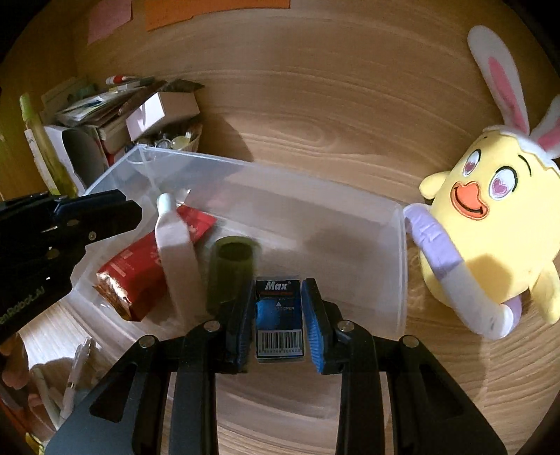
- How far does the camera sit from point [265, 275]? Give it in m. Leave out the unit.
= 0.189
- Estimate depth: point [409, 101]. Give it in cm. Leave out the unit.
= 16.2
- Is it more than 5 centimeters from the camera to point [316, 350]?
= Yep.
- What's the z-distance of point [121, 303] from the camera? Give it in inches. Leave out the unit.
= 5.1
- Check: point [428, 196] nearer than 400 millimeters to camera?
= Yep.
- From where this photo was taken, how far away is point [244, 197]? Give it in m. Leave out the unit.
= 0.190
